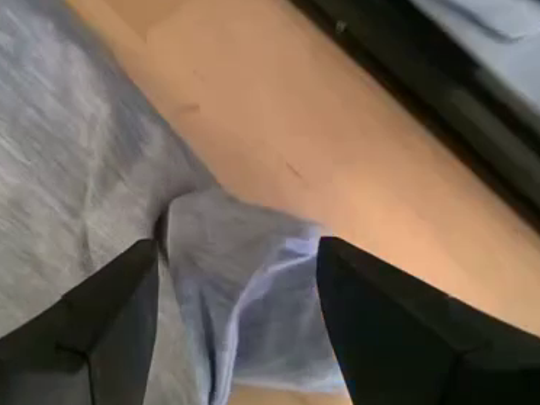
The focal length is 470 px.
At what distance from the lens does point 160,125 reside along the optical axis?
163 mm

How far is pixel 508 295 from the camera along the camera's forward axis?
0.582 ft

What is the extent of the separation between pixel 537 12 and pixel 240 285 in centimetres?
11.9

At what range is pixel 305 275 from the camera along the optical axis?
0.155m

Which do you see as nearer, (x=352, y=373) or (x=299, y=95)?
(x=352, y=373)

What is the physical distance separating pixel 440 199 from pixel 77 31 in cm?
14.5

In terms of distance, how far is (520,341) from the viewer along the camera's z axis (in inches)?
2.70

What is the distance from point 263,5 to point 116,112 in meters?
0.070

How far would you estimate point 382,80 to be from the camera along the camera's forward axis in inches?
7.14

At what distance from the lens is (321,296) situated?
0.109 m

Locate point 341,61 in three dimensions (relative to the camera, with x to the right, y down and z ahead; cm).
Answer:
(2.6, -5.3, 18.2)

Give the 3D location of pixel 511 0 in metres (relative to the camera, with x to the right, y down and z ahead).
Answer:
(0.071, -0.060, 0.151)

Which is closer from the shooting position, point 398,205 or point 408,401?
point 408,401

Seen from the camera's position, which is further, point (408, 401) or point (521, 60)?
point (521, 60)

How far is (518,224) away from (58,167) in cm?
16.3

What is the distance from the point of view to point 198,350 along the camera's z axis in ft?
0.477

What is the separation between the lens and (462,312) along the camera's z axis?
76 mm

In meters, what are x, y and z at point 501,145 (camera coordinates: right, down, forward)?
(0.078, -0.020, 0.176)

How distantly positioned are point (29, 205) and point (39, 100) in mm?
38

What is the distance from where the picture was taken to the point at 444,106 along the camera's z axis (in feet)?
0.578

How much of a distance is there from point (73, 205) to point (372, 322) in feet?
0.355
